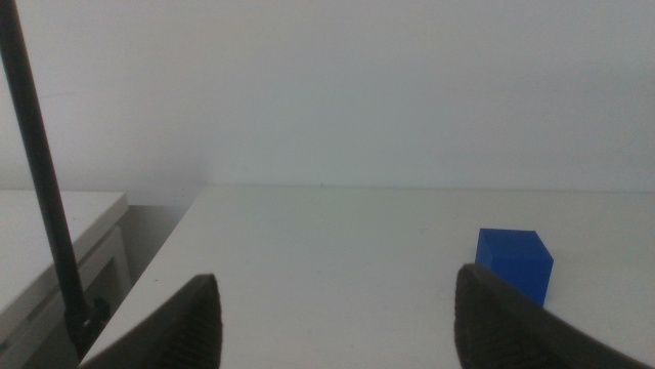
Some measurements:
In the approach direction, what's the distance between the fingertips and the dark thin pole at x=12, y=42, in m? 0.312 m ahead.
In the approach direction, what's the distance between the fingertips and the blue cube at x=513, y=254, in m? 0.240 m ahead.
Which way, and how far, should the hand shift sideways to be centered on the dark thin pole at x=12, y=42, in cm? 26.8 cm to the left, roughly.
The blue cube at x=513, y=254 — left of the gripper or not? no
